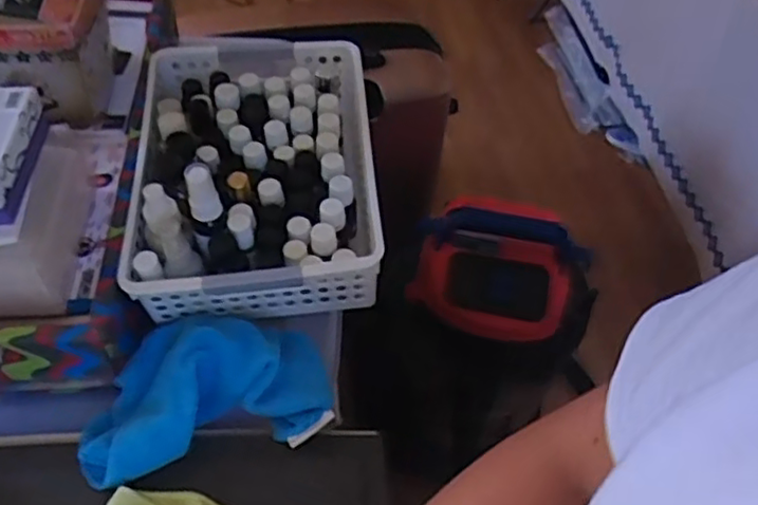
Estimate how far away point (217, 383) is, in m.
0.508
